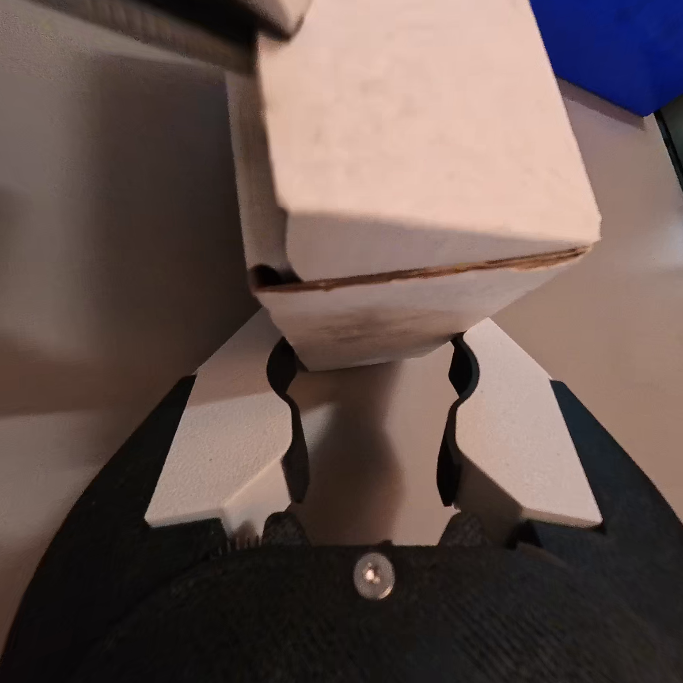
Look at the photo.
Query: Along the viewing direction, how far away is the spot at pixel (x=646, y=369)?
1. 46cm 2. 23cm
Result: 2.
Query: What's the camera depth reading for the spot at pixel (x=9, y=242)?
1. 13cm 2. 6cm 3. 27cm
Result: 1.
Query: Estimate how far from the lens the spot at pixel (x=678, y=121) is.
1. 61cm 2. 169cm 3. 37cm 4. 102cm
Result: 3.
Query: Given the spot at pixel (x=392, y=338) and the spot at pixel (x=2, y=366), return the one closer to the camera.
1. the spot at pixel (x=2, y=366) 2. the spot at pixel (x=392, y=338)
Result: 2.
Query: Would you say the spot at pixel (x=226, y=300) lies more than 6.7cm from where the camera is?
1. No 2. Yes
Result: 2.
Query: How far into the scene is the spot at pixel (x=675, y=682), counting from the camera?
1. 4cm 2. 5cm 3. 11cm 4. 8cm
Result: 1.
